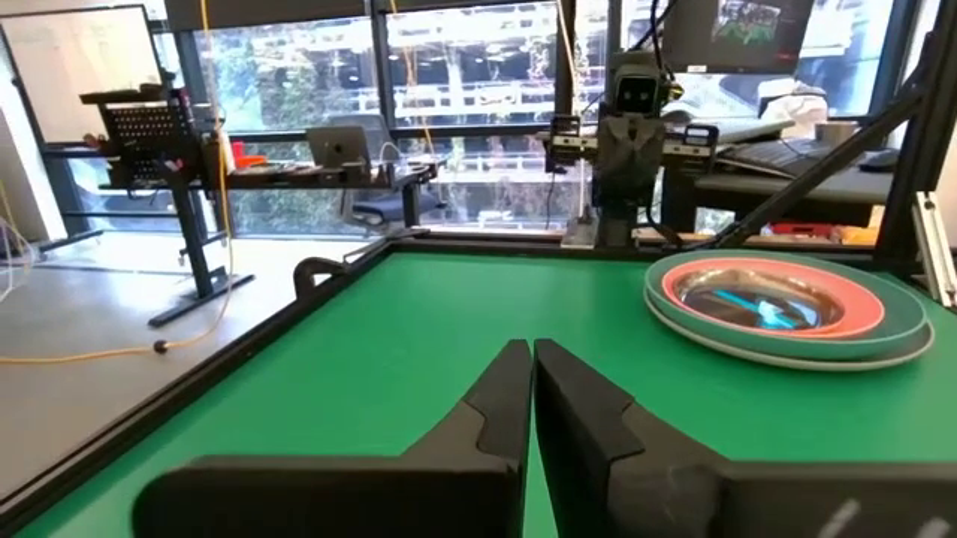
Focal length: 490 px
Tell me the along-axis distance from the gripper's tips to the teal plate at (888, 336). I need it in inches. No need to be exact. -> 10 in
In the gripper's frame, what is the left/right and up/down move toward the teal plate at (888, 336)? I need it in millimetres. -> 331 mm to the right, 132 mm down
